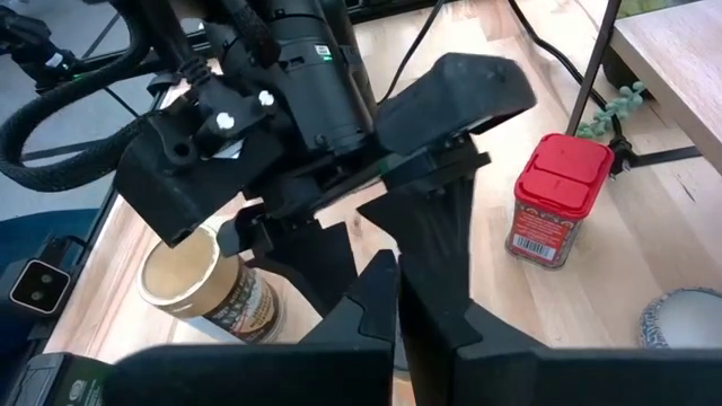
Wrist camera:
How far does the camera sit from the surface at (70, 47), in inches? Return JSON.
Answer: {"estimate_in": 108.2}
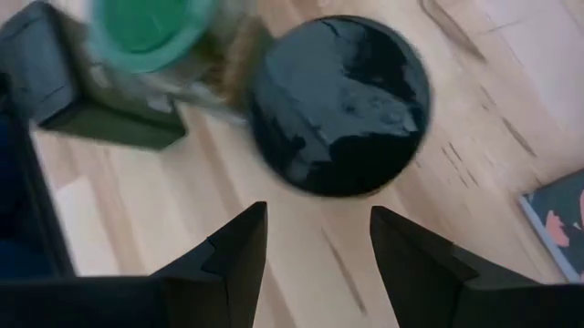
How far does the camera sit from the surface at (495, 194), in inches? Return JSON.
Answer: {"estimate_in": 6.1}
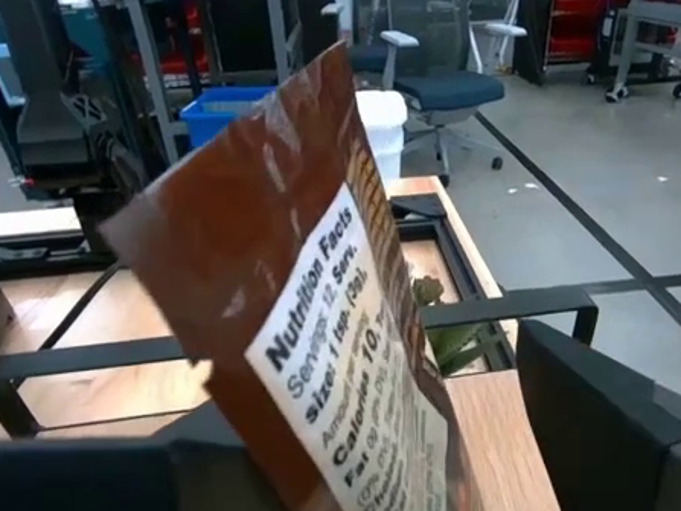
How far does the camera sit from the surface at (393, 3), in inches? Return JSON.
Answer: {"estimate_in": 105.5}
